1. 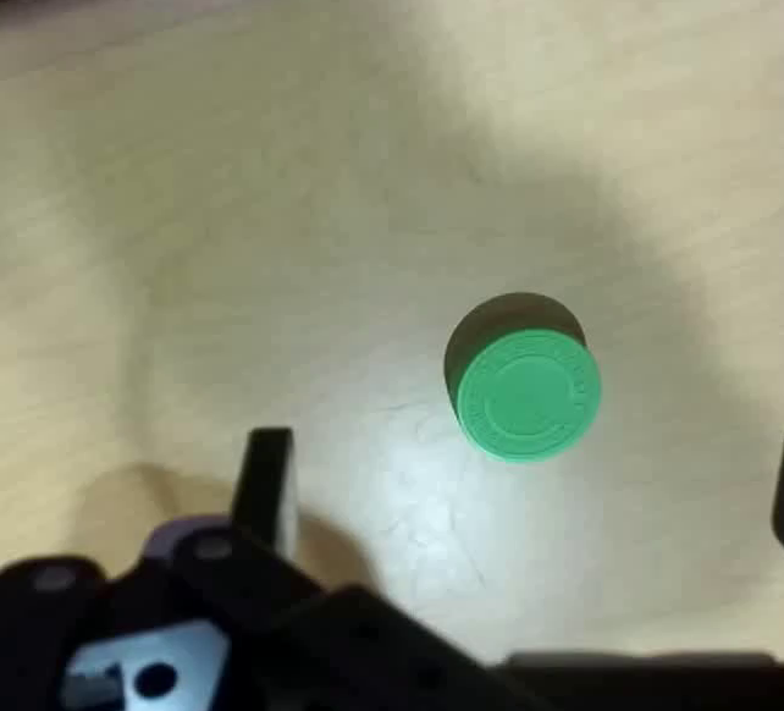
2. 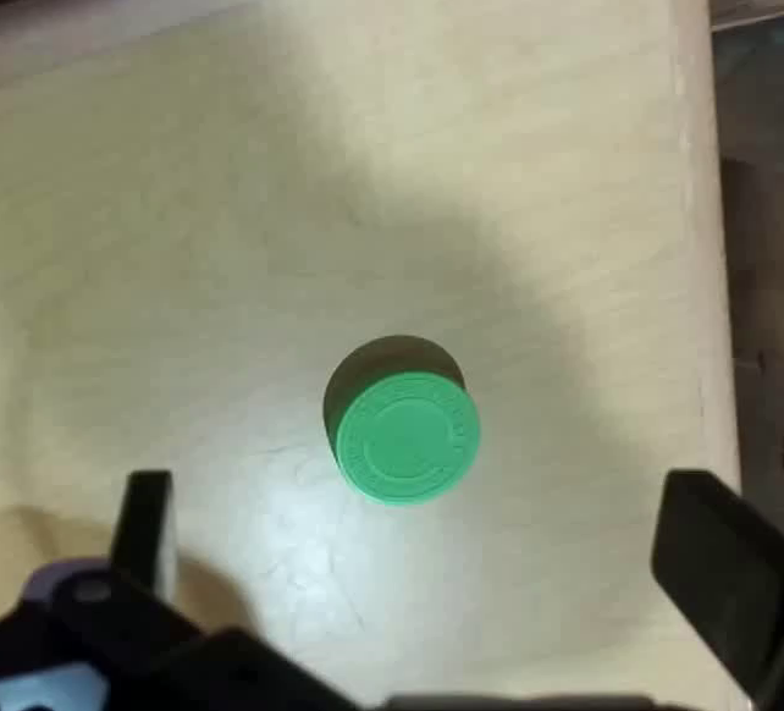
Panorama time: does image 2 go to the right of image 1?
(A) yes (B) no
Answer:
A
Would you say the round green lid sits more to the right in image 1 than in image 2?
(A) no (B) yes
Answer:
B
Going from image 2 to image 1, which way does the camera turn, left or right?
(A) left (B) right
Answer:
A
